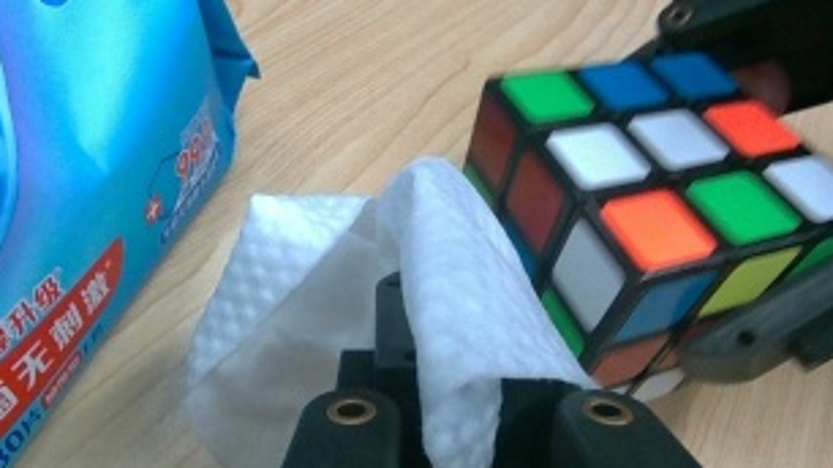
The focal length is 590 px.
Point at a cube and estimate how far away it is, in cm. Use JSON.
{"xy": [668, 199], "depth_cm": 10.1}
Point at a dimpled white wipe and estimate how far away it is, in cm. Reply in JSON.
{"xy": [295, 289], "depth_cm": 10.1}
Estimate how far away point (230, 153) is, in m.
0.183
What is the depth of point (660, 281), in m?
0.092
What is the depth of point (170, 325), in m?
0.157
